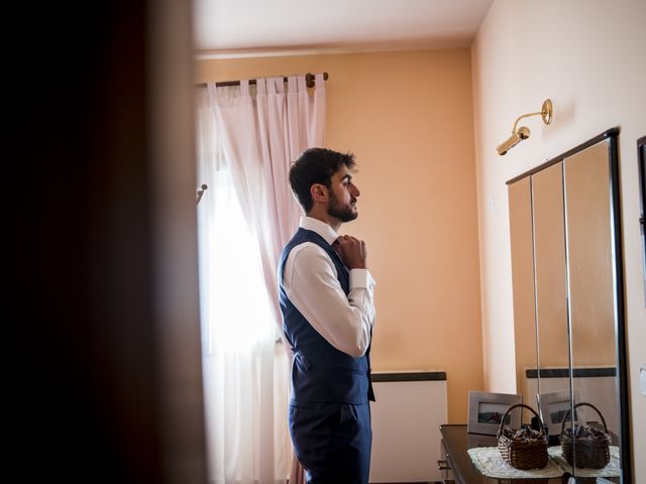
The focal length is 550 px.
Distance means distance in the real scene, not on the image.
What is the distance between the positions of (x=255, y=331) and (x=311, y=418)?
169cm

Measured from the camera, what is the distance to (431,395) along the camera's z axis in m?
3.19

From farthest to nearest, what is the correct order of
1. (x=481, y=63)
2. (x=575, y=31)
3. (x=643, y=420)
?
(x=481, y=63), (x=575, y=31), (x=643, y=420)

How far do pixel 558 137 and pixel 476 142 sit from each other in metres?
1.44

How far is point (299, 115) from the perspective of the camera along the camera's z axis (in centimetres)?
336

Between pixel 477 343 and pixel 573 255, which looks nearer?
pixel 573 255

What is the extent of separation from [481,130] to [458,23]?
609 millimetres

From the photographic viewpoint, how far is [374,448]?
10.5 ft

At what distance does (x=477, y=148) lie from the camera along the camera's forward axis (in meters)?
3.31

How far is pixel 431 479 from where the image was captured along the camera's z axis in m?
3.15

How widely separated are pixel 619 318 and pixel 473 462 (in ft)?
2.63

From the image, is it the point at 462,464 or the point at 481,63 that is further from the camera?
the point at 481,63

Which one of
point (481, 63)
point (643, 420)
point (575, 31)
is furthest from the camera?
point (481, 63)

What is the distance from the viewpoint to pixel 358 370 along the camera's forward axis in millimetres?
1704

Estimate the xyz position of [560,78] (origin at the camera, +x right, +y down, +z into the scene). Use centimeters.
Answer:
(81, -56, 187)

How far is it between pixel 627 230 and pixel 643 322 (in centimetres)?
24

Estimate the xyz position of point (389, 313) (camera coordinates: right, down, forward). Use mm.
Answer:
(401, 431, 3340)

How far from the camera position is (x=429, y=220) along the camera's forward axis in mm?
3363

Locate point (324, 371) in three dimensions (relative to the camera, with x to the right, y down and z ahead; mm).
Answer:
(5, 390, 1658)

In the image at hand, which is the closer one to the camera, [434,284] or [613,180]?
[613,180]

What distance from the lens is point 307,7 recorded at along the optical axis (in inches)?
112

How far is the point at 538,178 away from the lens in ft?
6.95

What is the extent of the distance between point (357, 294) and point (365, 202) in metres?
1.76
